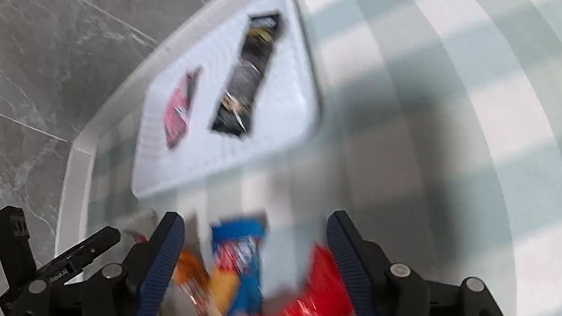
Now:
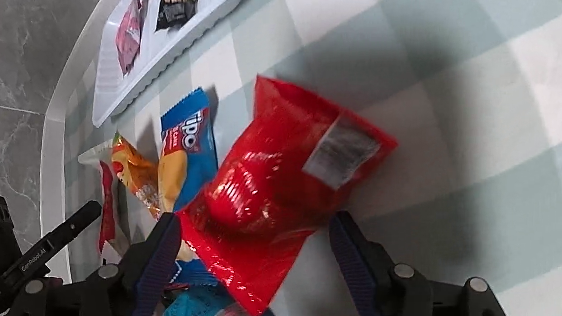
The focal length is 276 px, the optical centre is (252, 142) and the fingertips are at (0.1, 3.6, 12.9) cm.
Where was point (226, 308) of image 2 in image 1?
out of view
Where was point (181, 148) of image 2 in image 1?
[234, 270]
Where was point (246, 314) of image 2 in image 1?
out of view
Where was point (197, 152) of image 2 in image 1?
[247, 274]
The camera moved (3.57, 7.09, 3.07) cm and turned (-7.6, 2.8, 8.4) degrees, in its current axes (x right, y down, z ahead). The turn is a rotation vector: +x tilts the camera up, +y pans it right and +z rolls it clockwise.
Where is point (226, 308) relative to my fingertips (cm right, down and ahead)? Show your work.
Match in image 1: out of view, so can't triangulate
Depth by eye ~ 13.6 cm
Right of the camera ~ -1.5 cm
Down from the camera ~ 9.5 cm
Offset = (right, down, depth) - fingertips = (-1.5, 9.5, 13.6) - (0.1, 3.6, 12.9) = (-1.6, 5.9, 0.7) cm
Would closing now pinch that exact spot? no
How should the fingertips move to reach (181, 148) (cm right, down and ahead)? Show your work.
Match in image 1: (234, 270)
Lens distortion: too large to triangulate
Depth by eye ~ 18.0 cm
Right of the camera ~ -4.8 cm
Down from the camera ~ 0.5 cm
Offset = (right, down, depth) - fingertips = (-4.8, 0.5, 18.0) - (0.1, 3.6, 12.9) = (-4.9, -3.1, 5.1) cm
Would closing now pinch that exact spot? no
